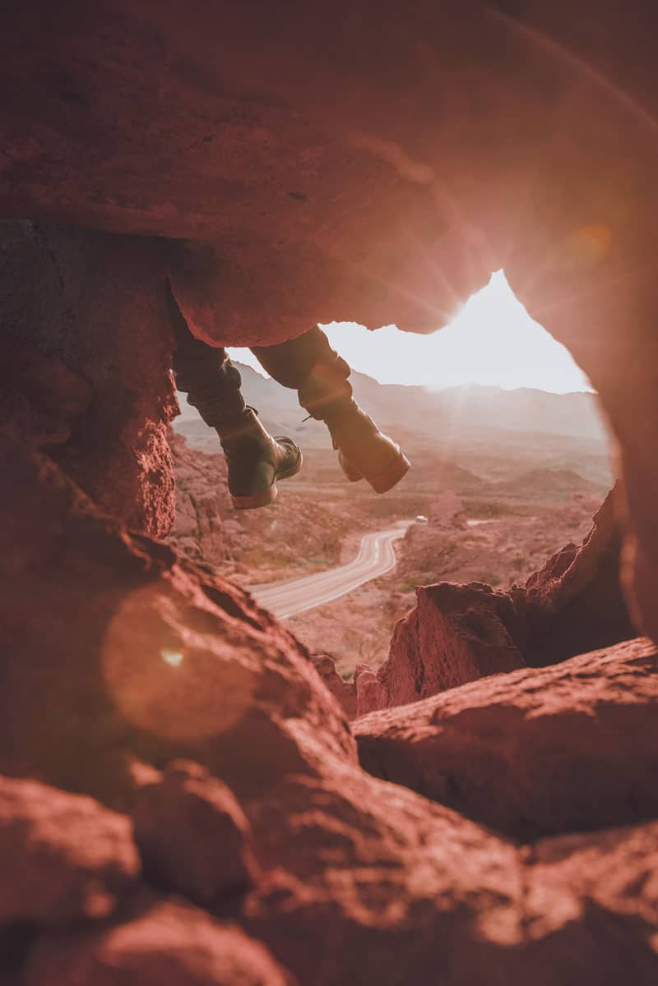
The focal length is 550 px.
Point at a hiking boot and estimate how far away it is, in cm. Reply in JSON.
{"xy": [256, 460], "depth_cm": 142.3}
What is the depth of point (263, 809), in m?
0.54
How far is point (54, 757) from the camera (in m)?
0.53
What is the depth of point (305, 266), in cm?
106.3
